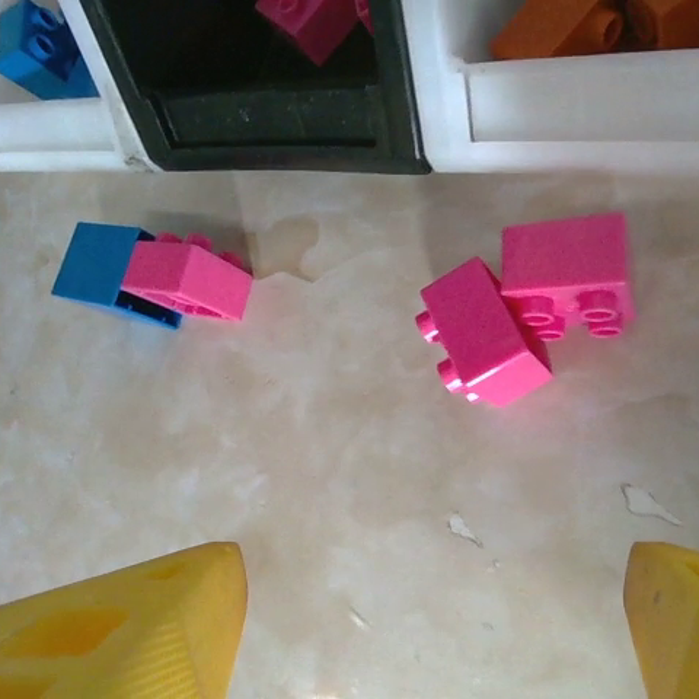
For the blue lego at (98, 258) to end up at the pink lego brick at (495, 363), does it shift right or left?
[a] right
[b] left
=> [a]
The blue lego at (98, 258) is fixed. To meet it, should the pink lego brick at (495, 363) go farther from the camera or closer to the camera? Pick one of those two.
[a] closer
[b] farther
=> [b]
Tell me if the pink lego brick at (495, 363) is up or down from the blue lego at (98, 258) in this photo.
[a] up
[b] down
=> [b]
